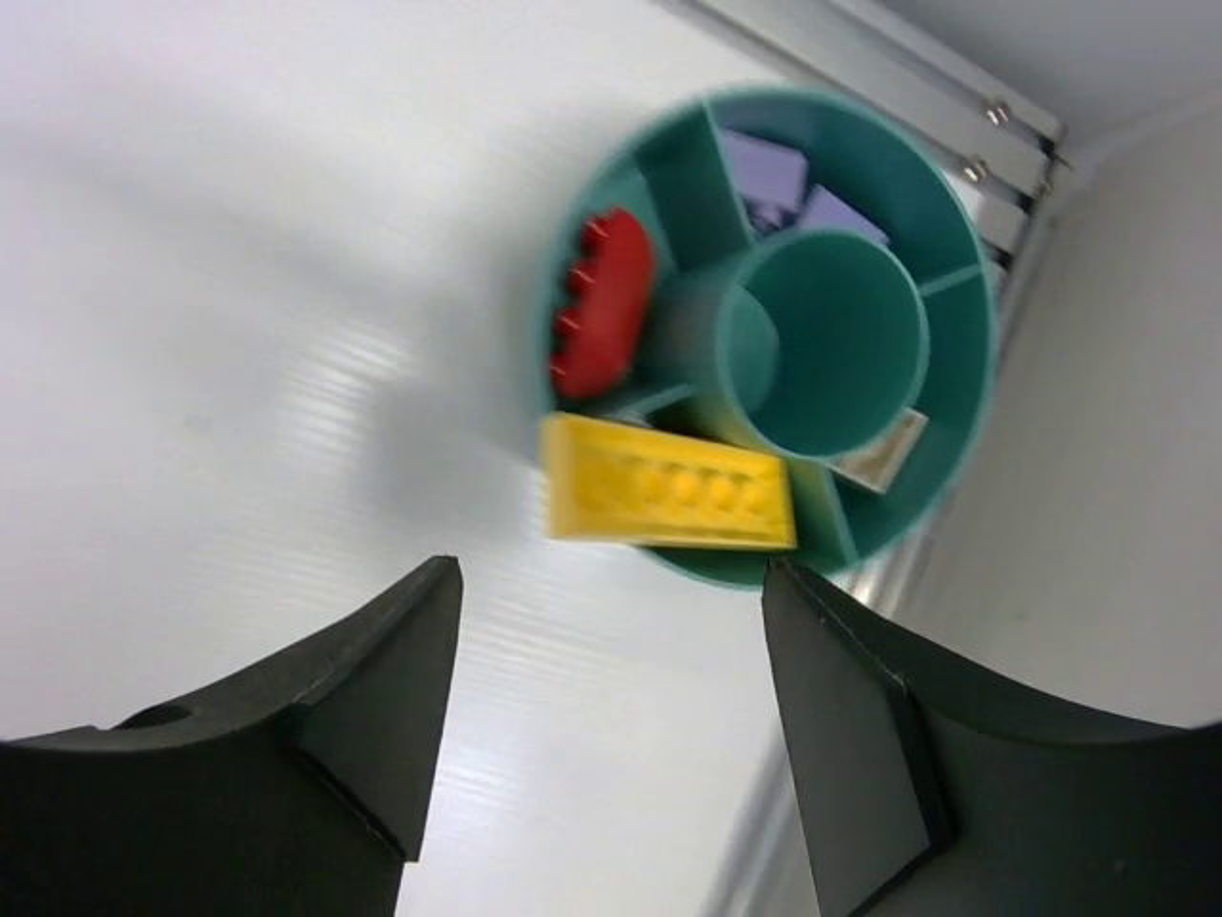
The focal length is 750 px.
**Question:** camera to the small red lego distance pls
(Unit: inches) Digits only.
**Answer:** 9.3

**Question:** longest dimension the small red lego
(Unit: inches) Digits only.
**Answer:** 2.4

